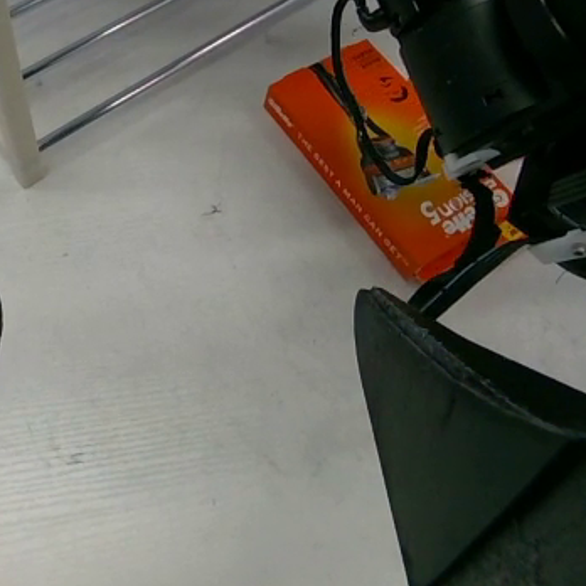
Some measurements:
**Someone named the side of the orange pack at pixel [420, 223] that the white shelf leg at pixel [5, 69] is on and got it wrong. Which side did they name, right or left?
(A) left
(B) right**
B

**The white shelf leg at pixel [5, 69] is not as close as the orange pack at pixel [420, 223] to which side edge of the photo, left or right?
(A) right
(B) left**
A

